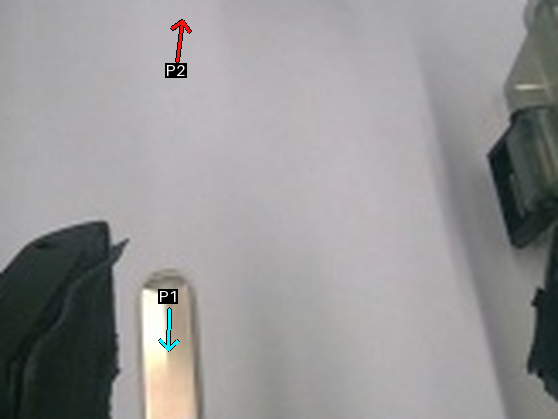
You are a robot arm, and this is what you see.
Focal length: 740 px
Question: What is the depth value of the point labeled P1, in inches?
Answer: Approx. 7.1 in

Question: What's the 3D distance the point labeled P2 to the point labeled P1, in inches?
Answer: Approx. 3.9 in

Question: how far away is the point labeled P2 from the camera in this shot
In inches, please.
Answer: Approx. 8.7 in

